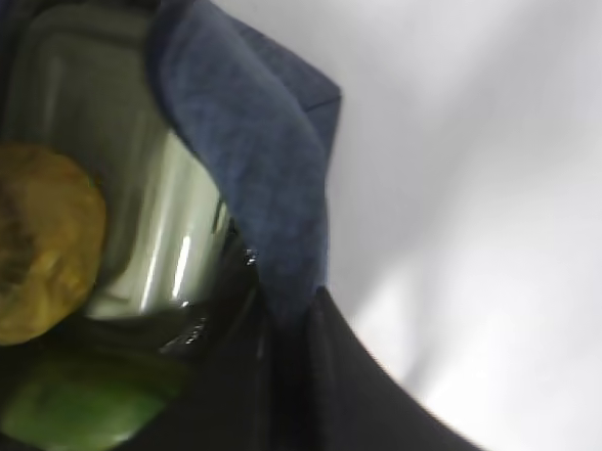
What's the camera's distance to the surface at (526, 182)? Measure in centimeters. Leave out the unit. 24.7
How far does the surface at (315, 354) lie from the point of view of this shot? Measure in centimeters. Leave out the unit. 8.9
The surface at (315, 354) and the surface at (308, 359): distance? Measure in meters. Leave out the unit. 0.004
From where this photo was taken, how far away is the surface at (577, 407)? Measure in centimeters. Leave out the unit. 24.6
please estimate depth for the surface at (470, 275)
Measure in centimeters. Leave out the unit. 25.4
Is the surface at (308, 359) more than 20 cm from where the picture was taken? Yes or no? no
